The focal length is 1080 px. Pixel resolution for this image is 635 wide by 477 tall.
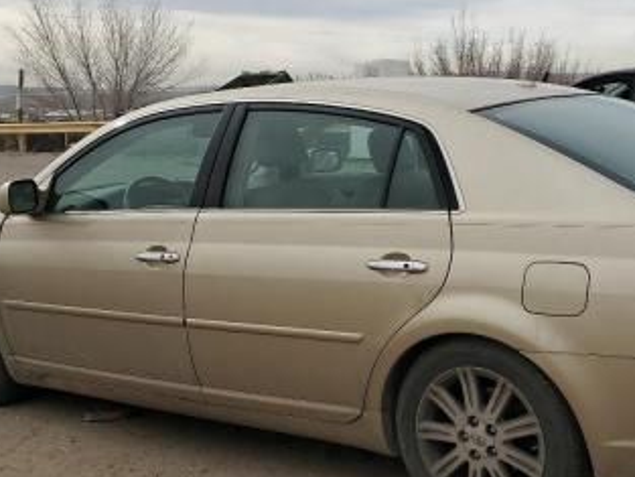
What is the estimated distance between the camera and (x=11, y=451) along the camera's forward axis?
16.1ft

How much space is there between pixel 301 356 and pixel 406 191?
73cm

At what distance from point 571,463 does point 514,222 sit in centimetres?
80

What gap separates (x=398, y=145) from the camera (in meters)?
3.92

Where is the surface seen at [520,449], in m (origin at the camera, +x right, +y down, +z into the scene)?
(0.67, 0.70, 3.53)

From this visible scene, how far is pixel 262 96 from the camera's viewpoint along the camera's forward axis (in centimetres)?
448

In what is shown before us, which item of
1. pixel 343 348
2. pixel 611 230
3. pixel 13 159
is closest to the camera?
pixel 611 230

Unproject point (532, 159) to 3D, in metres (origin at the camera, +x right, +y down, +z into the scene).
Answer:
(0.72, -0.27, 3.59)

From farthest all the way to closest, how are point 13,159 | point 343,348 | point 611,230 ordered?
point 13,159
point 343,348
point 611,230

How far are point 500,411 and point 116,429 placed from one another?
2.25 metres

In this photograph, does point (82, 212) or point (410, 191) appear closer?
point (410, 191)

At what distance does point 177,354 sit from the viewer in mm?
4438

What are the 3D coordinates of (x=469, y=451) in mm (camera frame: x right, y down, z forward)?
(515, 723, 3615)

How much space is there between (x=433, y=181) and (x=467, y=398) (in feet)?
2.50

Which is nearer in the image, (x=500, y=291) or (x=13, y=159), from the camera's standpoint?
(x=500, y=291)

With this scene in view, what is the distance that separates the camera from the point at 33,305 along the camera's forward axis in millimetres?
5032

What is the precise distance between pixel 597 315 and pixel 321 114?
57.4 inches

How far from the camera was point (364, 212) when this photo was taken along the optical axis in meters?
3.89

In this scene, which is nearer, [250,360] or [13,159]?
[250,360]

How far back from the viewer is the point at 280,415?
418 cm

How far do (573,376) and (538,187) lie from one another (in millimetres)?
640

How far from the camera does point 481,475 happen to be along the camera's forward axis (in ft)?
11.9

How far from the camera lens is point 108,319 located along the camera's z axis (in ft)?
15.4
